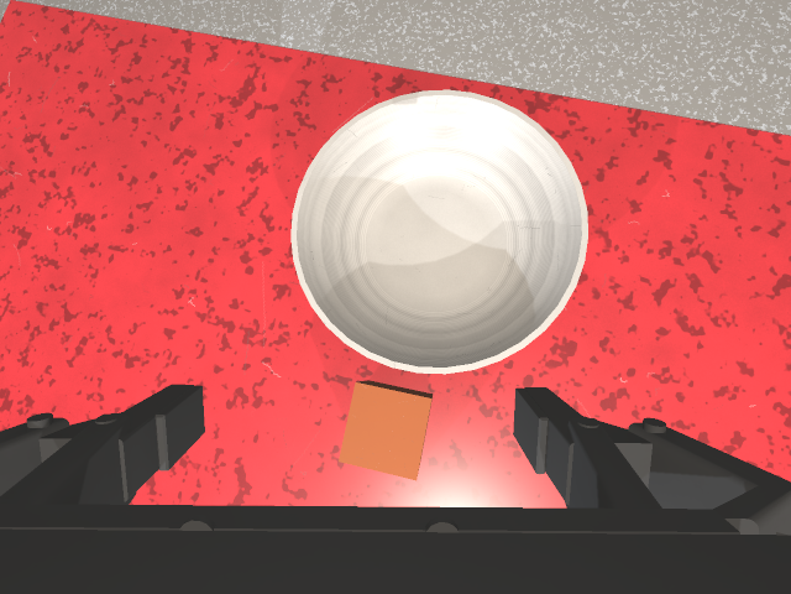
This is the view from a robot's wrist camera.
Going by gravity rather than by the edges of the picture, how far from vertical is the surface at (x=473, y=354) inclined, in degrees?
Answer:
32
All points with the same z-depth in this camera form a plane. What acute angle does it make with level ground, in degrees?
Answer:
11
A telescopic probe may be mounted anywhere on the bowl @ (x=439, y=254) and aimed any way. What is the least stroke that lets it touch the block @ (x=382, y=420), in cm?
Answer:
1
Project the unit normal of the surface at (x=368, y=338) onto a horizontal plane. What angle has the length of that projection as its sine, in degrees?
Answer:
56
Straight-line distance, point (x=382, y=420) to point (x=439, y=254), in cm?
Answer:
10
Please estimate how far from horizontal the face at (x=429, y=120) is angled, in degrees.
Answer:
53
